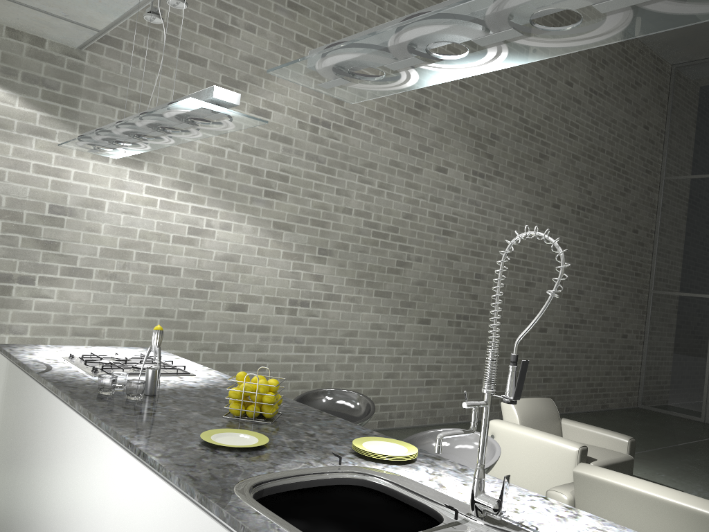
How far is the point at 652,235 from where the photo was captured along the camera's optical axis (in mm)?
10615

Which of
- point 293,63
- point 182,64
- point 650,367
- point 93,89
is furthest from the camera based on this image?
point 650,367

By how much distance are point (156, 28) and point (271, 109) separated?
1.17 m

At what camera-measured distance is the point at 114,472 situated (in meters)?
1.90

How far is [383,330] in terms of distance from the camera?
659 cm

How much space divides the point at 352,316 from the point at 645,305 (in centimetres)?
662

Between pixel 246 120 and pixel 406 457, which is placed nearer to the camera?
pixel 406 457

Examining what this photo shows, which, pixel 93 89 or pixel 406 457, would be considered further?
pixel 93 89

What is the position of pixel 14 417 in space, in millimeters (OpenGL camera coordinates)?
(-1601, -712, -2889)

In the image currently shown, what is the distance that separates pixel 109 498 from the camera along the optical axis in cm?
191

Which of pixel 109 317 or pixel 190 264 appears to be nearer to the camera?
pixel 109 317

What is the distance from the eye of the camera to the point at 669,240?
10.5 meters

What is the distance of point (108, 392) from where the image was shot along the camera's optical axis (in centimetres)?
242

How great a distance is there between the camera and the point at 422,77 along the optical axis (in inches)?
58.3

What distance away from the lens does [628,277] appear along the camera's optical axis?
399 inches

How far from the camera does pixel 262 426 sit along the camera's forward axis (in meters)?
2.21

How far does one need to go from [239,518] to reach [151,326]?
3828 mm

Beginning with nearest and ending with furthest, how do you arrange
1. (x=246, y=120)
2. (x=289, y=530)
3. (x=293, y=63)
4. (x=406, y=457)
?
1. (x=289, y=530)
2. (x=293, y=63)
3. (x=406, y=457)
4. (x=246, y=120)

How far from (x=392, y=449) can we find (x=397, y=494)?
31 centimetres

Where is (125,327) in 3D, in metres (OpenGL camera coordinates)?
(-1.79, -0.48, -4.80)

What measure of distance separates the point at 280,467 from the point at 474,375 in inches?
243

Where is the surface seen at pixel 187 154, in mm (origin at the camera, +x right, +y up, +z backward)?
(-1370, 920, -5053)

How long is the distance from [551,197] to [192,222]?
211 inches
